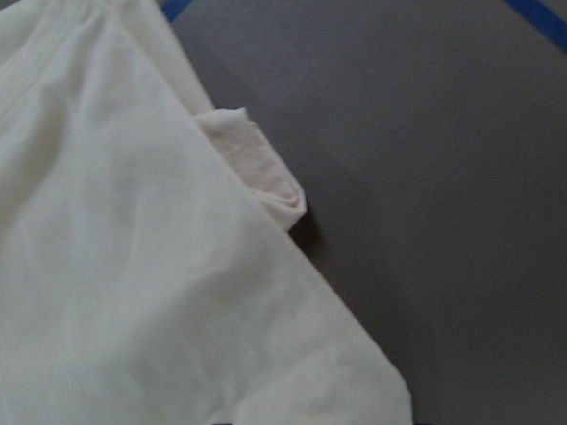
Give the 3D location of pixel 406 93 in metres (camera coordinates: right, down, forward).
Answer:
(0.055, -0.054, 0.200)

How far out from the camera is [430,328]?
19.5 cm

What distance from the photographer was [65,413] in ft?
0.648

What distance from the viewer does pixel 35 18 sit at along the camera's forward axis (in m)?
0.214

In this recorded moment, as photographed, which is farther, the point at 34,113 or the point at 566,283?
the point at 34,113

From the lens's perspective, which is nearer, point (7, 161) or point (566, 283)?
point (566, 283)

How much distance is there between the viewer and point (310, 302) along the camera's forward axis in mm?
186

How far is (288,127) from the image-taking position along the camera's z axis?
0.208m

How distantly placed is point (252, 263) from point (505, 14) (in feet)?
0.510

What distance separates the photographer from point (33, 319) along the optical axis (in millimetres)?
208

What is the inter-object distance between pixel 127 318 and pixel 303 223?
0.087 metres

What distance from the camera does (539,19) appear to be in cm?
19.0

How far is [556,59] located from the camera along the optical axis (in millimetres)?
190

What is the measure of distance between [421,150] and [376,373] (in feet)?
0.321

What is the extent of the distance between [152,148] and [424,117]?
0.124m

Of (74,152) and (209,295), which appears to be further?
(74,152)

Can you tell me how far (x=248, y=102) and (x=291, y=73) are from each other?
0.080 ft

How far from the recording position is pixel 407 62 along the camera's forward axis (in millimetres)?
200

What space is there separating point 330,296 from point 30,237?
0.145 m

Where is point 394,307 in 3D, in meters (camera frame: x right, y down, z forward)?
(0.049, 0.042, 0.198)

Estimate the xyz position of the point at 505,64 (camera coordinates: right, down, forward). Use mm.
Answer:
(97, -65, 193)
